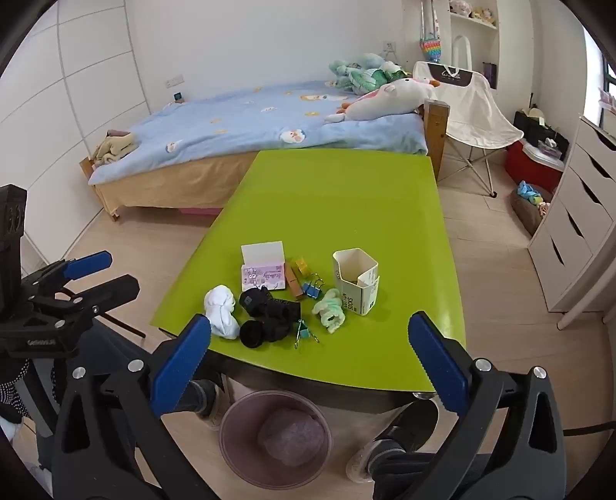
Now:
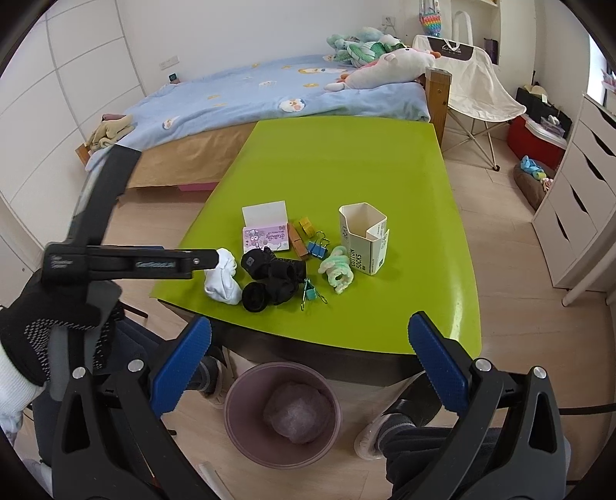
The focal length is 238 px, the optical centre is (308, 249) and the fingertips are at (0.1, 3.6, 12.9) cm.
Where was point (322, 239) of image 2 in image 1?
[317, 280]
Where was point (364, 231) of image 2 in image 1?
[355, 278]
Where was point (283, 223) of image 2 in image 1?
[280, 263]
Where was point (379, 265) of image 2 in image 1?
[370, 306]
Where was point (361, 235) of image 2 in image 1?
[352, 282]
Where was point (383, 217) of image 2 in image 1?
[375, 263]
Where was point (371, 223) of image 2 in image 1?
[363, 269]
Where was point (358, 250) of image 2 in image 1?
[349, 294]
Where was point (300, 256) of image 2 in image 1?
[295, 296]
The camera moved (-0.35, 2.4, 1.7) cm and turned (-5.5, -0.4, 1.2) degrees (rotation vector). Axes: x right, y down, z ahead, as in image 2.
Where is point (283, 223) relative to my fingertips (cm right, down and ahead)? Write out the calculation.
Match in image 1: (280, 263)
Lens distortion: small
With the camera's turn undone = (280, 263) rotated by (5.5, 0.4, -1.2) degrees = (282, 241)
Shift in y = 241 - 223 = 18 px
Pixels from centre = 241 - 249 = -8 px
Depth = (focal length × move down - pixels from centre × move ahead) / shift = (238 × 2.4 - (-8) × 1.7) / 18 = (571.2 - (-13.6)) / 18 = 584.8 / 18 = 32.5 cm
Right of the camera = (x - centre x) × depth / focal length = (283 - 308) × 32.5 / 238 = -3.4 cm
Down from the camera = (y - centre y) × depth / focal length = (223 - 249) × 32.5 / 238 = -3.6 cm
From the fingertips = (right, down, depth) - fingertips = (-3.4, -3.6, 32.5) - (0.1, 3.6, 12.9) = (-3.5, -7.2, 19.6) cm
Between the fingers? no
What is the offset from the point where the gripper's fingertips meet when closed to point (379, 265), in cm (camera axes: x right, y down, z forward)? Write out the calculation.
Match in image 1: (370, 306)
Lens distortion: too large to triangulate
Estimated depth ≈ 27.6 cm
Right of the camera ≈ 8.6 cm
Down from the camera ≈ 1.9 cm
From the fingertips = (right, down, depth) - fingertips = (8.6, 1.9, 27.6) - (0.1, 3.6, 12.9) = (8.5, -1.7, 14.7) cm
Between the fingers? no
